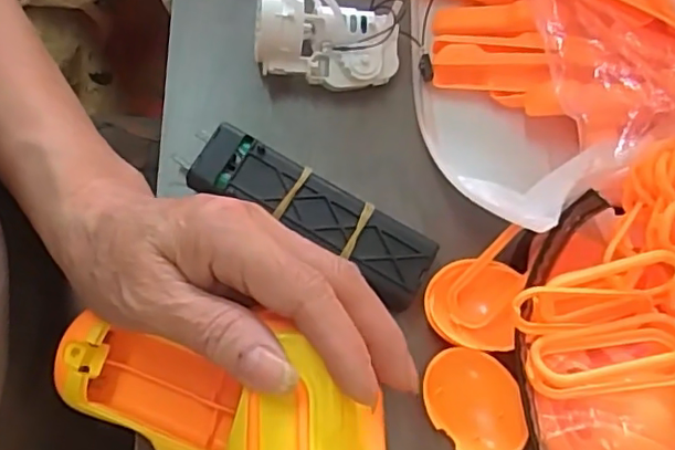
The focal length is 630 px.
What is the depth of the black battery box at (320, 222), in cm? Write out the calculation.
Endpoints: (203, 148), (423, 282)
Real size ≈ 11.3 cm
Size in pixels = sqrt((423 - 203)^2 + (282 - 148)^2) = 258 px
Distance from the camera = focal length * real size / size in pixels = 630 * 11.3 / 258 = 27.6 cm
